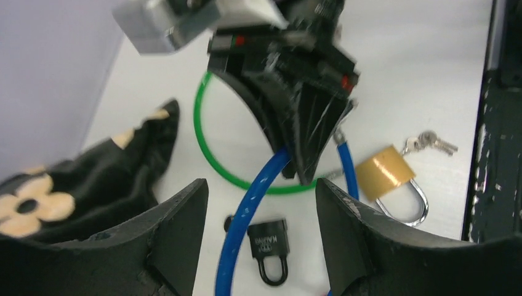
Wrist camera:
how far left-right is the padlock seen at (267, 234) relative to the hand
0.5 cm to the right, more or less.
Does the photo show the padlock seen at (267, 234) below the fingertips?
Yes.
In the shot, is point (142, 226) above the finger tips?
No.
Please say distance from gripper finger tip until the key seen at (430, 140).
The key seen at (430, 140) is 29.5 cm away.
